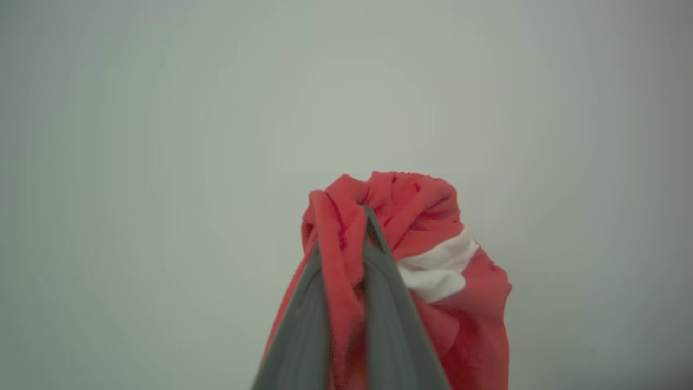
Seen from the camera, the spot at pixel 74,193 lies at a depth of 39cm.
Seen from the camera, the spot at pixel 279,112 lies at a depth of 39cm.
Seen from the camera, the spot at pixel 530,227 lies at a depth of 40cm.
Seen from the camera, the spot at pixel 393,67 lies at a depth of 38cm.
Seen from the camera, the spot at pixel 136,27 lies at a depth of 37cm.
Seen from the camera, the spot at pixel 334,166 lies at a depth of 40cm.
